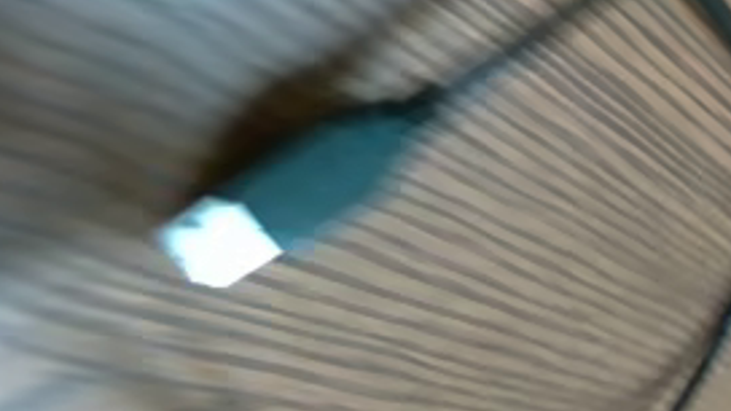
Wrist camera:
Depth reading at the plug (mm)? Write numbers in words. One hundred thirty-nine millimetres
Any idea how wide the plug is (mm)? Write numbers in words. Sixteen millimetres
Compute the real length of the plug. Report lengths in mm. Write numbers in words. Fifty-five millimetres
